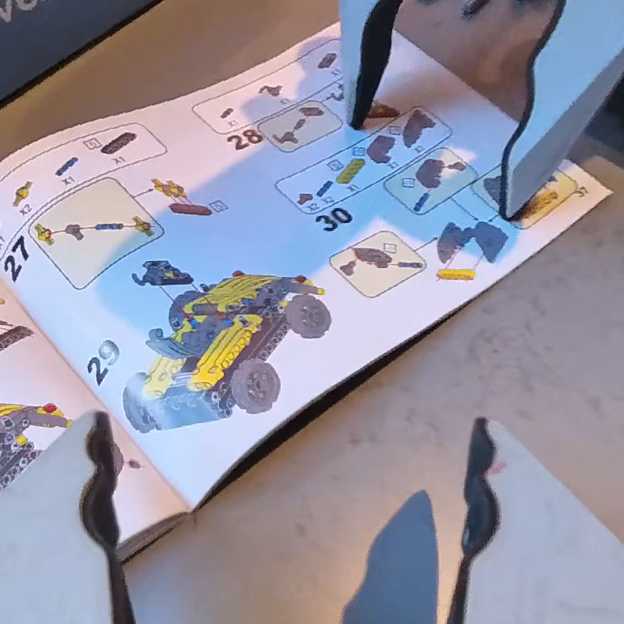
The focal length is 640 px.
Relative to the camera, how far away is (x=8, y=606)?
2.92 inches

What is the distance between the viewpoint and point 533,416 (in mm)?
188

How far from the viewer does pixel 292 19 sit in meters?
0.291

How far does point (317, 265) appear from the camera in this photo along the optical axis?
206 millimetres

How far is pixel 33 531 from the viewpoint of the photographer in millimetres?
89
